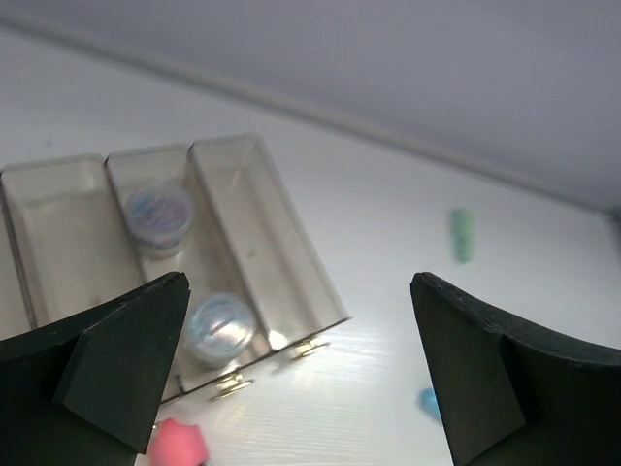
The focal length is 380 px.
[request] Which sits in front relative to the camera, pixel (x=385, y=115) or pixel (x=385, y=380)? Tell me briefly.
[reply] That's pixel (x=385, y=380).
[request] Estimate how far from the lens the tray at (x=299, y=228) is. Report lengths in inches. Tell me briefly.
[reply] That's 17.8 inches.
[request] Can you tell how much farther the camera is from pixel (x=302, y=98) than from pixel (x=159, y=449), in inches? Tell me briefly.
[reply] Around 10.8 inches deeper.
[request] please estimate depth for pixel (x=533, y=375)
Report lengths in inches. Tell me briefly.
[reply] It's roughly 2.7 inches from the lens.
